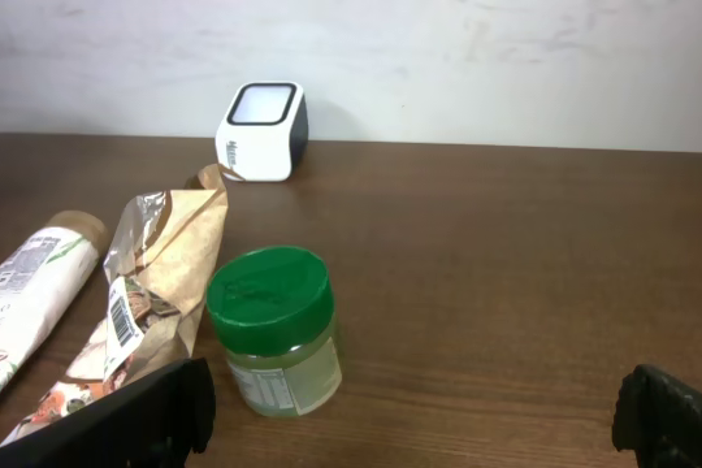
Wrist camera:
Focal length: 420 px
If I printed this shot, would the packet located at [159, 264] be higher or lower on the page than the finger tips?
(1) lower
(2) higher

2

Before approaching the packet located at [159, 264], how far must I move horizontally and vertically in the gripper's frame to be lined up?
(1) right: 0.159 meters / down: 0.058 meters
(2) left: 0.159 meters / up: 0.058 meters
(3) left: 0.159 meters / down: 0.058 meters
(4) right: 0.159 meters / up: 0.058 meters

3

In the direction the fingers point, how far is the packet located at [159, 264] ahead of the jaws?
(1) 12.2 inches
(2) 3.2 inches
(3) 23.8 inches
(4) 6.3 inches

4

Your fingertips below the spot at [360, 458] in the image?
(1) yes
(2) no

2

